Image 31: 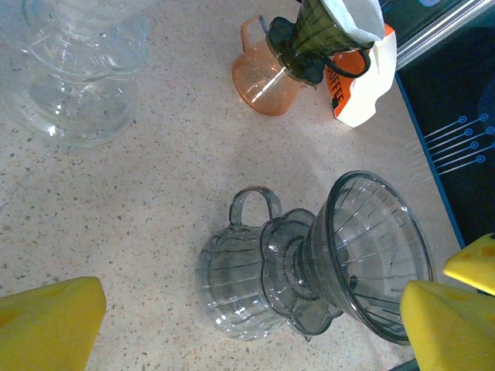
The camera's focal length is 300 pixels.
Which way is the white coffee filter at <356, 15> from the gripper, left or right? right
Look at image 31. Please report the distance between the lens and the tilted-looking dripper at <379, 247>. 8.8 in
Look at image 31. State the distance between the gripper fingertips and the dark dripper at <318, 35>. 12.1 in
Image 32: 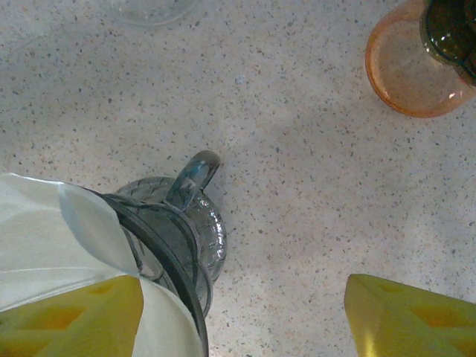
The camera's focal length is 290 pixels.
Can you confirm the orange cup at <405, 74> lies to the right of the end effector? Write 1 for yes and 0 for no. 1
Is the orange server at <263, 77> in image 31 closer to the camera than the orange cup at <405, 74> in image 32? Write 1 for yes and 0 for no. 0
